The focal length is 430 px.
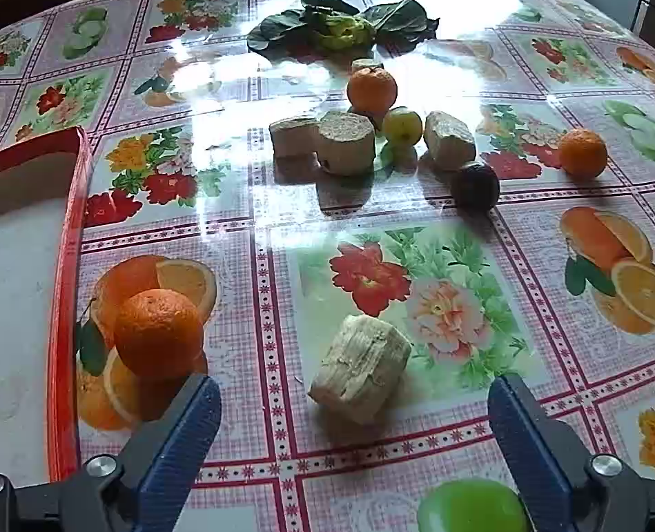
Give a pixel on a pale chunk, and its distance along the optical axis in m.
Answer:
(361, 379), 0.137 m

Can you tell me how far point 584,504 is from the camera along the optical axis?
61mm

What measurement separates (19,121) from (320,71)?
0.286m

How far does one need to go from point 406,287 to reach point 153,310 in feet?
0.355

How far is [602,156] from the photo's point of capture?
0.226m

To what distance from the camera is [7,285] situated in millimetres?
187

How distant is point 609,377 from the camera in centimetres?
15.4

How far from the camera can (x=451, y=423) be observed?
0.147 m

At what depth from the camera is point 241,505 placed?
129 millimetres

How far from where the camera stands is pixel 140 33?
36.0cm

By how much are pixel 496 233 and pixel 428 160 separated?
67mm

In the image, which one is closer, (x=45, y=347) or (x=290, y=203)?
(x=45, y=347)

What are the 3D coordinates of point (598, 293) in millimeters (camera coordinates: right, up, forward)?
(136, -14, 184)

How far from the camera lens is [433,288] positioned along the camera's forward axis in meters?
0.188

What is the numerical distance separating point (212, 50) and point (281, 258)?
0.258 meters

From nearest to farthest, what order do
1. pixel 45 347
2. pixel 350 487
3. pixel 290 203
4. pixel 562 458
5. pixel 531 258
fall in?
pixel 562 458 → pixel 350 487 → pixel 45 347 → pixel 531 258 → pixel 290 203

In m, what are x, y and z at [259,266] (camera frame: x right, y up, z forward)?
(-0.031, 0.000, 0.196)

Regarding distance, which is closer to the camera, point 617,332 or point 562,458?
point 562,458
